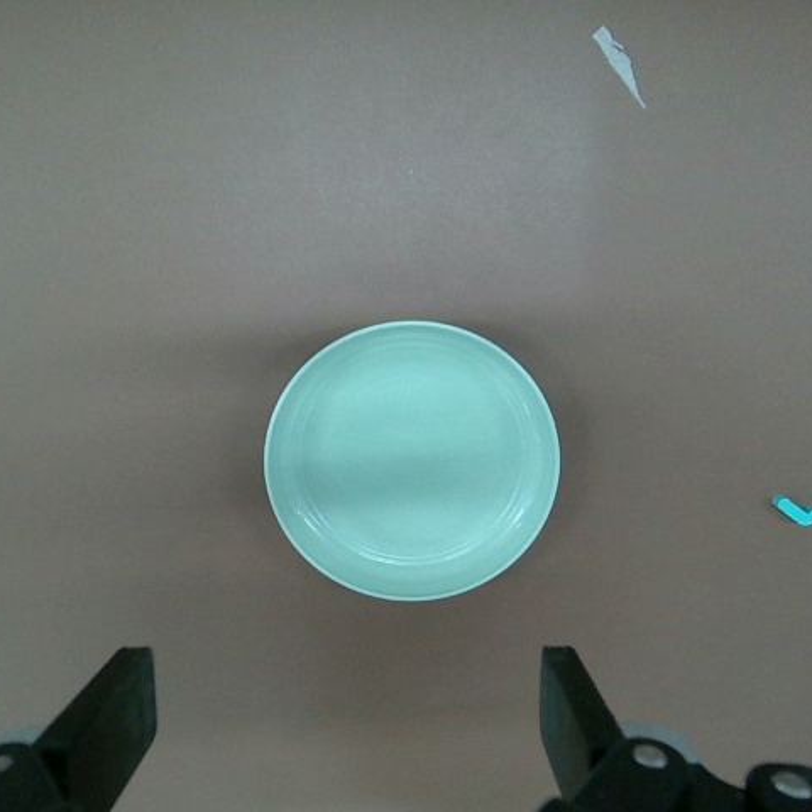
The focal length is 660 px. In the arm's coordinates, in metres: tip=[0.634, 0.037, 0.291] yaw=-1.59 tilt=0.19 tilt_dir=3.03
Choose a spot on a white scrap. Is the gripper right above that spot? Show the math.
White scrap: pixel (616, 58)
Where the gripper would land: (382, 386)
Offset right in the picture ≈ 0.148 m
Offset up in the picture ≈ 0.202 m
Picture right, in the arm's axes = (cos(yaw), sin(yaw)) = (cos(-1.59), sin(-1.59)) = (-0.019, -1.000)
Picture up, in the arm's axes = (-sin(yaw), cos(yaw)) = (1.000, -0.019)
Move = offset right × picture right + offset up × picture up = 0.148 × (-0.019, -1.000) + 0.202 × (1.000, -0.019) = (0.199, -0.152) m
New position = tip + move = (0.634, 0.037) + (0.199, -0.152) = (0.833, -0.115) m
Length of the move = √(0.199² + (-0.152)²) = 0.250 m
Lined up (within 0.02 m)? 0.250 ≥ 0.02, so no
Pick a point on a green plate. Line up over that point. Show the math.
Green plate: pixel (413, 440)
Where the gripper would land: (382, 386)
Offset right in the picture ≈ 0.021 m
Offset up in the picture ≈ -0.039 m
Picture right, in the arm's axes = (cos(yaw), sin(yaw)) = (cos(-1.59), sin(-1.59)) = (-0.019, -1.000)
Picture up, in the arm's axes = (-sin(yaw), cos(yaw)) = (1.000, -0.019)
Move = offset right × picture right + offset up × picture up = 0.021 × (-0.019, -1.000) + (-0.039) × (1.000, -0.019) = (-0.039, -0.020) m
New position = tip + move = (0.634, 0.037) + (-0.039, -0.020) = (0.595, 0.017) m
Length of the move = √((-0.039)² + (-0.020)²) = 0.044 m
Lined up to begin with (within 0.02 m)? 0.044 ≥ 0.02, so no
